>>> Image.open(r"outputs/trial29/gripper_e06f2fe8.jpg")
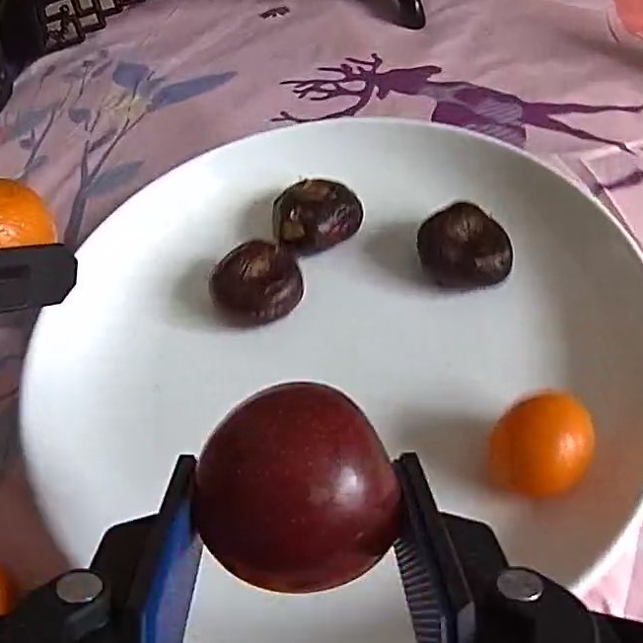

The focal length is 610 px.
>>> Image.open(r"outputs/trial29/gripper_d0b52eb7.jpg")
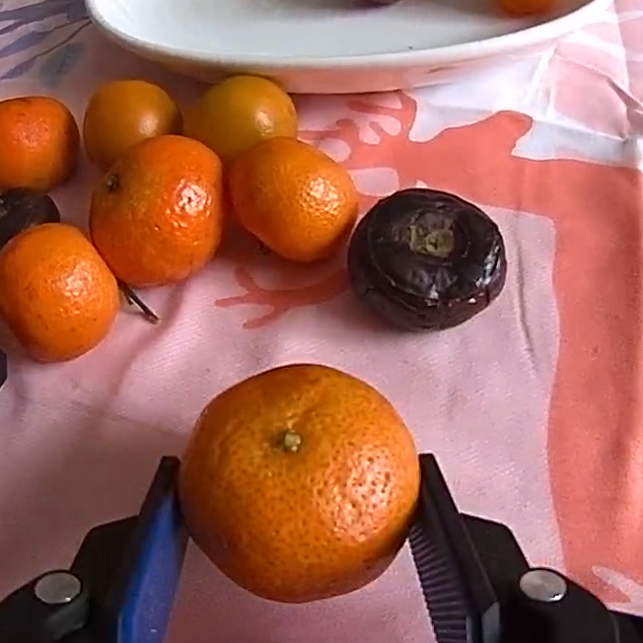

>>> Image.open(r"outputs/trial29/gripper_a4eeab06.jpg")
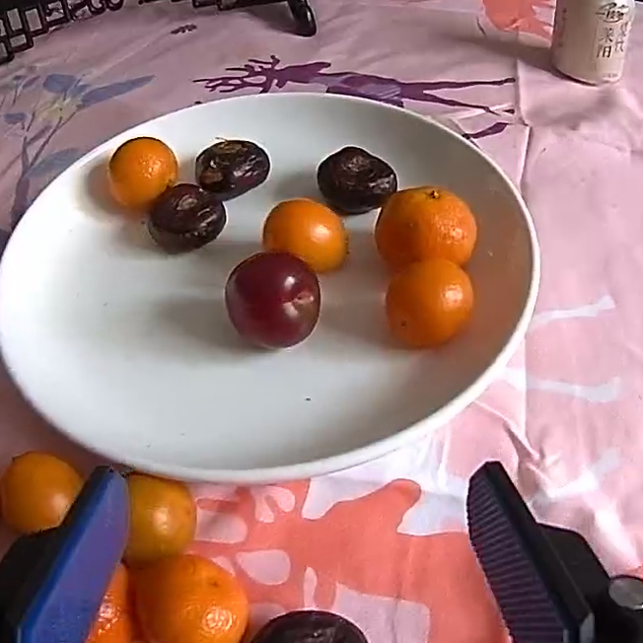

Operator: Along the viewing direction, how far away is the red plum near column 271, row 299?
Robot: 0.242 m
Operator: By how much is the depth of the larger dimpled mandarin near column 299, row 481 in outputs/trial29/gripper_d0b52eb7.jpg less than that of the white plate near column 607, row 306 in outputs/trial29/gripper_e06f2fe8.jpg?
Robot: 0.126 m
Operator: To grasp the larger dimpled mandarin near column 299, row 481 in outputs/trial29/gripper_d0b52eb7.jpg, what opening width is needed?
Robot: 0.042 m
